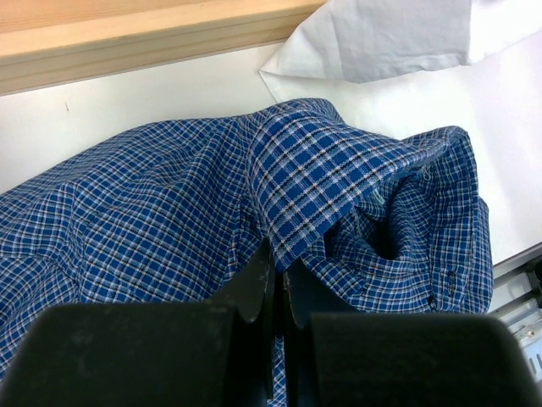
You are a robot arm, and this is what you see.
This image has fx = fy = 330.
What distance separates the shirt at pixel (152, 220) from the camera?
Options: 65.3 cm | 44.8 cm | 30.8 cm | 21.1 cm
21.1 cm
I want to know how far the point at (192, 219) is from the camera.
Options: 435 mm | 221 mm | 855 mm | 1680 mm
221 mm
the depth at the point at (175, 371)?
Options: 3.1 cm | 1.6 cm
3.1 cm
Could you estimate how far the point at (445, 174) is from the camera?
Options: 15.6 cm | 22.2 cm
22.2 cm
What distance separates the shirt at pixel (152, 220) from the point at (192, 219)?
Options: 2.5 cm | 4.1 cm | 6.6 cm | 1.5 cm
2.5 cm
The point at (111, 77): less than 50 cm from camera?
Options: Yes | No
Yes
